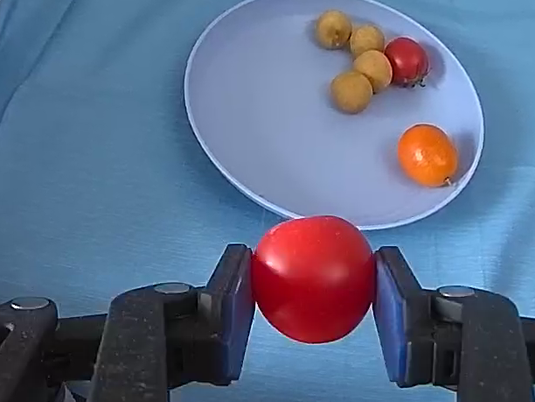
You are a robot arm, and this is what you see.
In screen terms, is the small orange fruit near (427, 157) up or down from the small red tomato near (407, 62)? Down
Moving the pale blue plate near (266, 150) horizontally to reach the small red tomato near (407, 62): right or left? Right
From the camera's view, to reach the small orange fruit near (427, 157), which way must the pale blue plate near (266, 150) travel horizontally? Right
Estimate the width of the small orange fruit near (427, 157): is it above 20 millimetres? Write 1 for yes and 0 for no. 1
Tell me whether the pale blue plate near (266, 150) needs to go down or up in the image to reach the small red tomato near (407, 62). Up
